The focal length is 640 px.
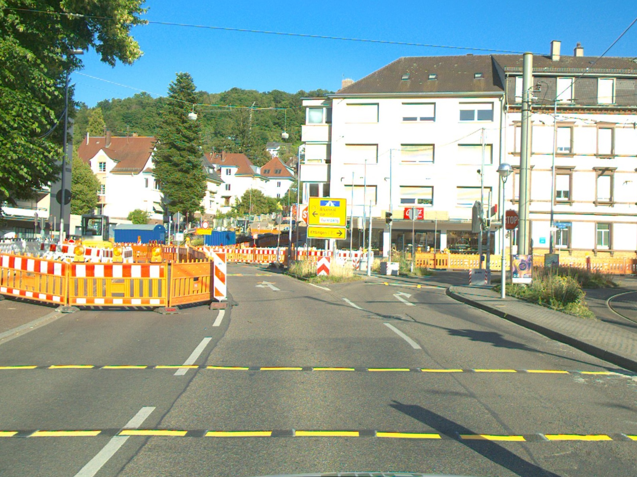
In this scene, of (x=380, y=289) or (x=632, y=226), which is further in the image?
(x=632, y=226)

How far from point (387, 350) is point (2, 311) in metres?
8.66

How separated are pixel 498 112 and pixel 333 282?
26.7m

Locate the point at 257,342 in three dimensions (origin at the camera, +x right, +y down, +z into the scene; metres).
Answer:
(-0.94, 1.54, 9.98)

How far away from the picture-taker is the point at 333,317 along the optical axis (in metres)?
13.8

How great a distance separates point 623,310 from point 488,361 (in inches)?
429

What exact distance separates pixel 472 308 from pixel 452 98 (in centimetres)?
3374

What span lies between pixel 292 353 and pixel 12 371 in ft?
11.6

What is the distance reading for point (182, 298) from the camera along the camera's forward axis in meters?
14.7

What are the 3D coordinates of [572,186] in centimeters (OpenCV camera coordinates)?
(1837, -358, 4590)

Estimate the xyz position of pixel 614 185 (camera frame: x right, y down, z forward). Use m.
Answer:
(21.39, -3.65, 45.86)

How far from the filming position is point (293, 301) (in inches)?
683

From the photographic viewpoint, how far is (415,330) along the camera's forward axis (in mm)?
11505

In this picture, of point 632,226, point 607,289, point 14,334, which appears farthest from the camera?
point 632,226

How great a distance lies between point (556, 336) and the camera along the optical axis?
11245 millimetres

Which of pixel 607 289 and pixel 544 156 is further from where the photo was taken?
pixel 544 156

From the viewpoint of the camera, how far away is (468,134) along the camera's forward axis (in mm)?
46864

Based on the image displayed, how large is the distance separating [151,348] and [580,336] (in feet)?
22.4

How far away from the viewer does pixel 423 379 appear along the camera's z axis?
7.39m

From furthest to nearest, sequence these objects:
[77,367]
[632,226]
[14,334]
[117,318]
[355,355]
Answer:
[632,226] > [117,318] > [14,334] > [355,355] > [77,367]

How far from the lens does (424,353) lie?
30.5 feet

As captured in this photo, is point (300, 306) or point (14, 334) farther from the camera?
point (300, 306)

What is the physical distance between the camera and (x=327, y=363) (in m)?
8.38
